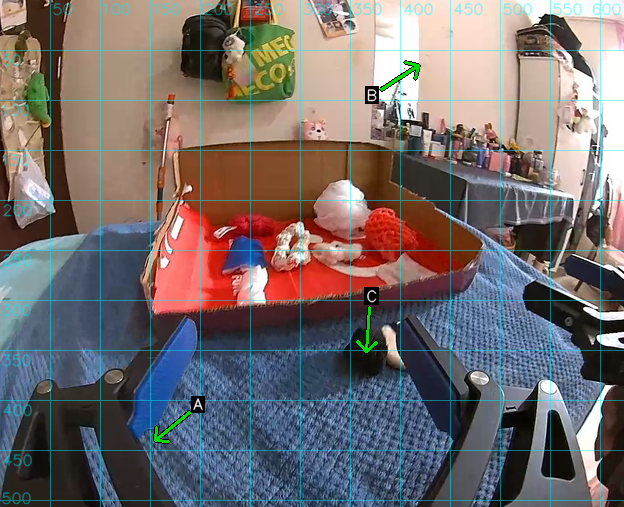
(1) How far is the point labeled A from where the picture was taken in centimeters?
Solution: 13.1 centimetres
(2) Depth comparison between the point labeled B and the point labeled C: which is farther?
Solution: the point labeled B
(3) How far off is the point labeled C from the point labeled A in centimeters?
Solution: 17.1 centimetres
